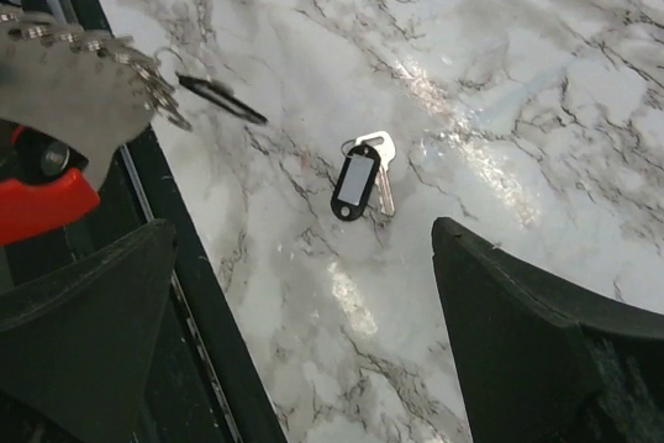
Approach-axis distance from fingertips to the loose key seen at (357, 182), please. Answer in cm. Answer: About 10.4 cm.
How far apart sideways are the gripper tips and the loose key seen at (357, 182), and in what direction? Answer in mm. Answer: 29 mm to the right.
